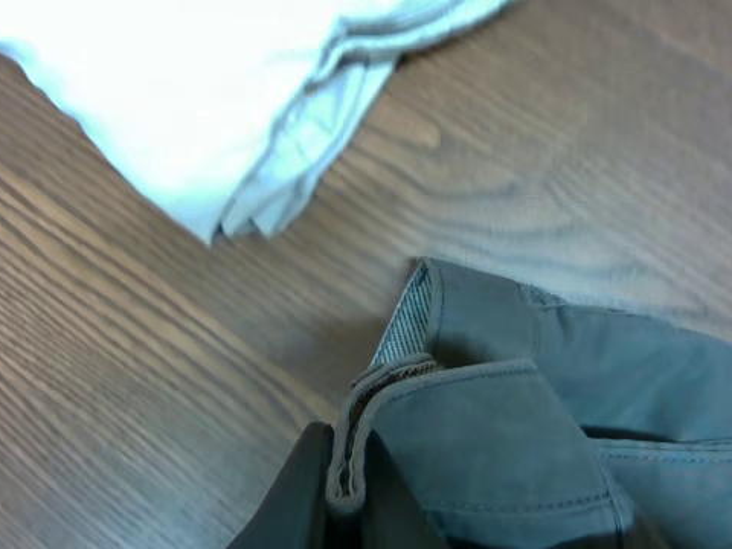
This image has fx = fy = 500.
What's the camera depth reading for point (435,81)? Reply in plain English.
21.9 cm.
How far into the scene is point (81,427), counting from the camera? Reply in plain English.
About 20.4 cm.
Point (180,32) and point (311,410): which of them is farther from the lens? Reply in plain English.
Point (311,410) sits farther back.
